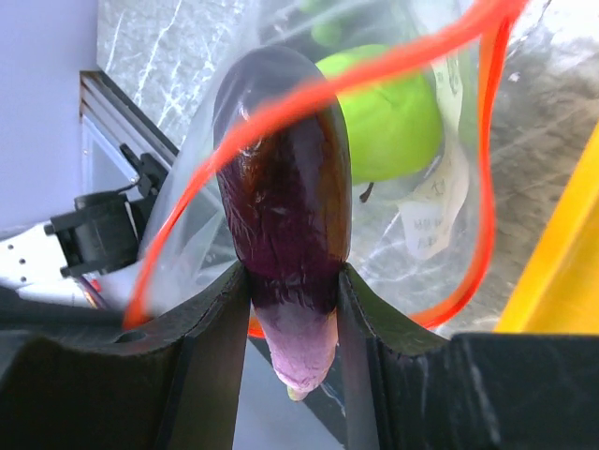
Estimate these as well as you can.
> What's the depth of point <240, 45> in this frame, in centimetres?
35.3 centimetres.
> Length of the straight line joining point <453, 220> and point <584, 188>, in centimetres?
About 10.6 centimetres, straight-line.
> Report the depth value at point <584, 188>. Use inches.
Roughly 6.4 inches.
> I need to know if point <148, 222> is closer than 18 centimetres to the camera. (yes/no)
No.
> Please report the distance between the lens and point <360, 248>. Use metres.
0.330 metres.
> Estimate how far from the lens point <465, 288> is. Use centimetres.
Approximately 27.6 centimetres.
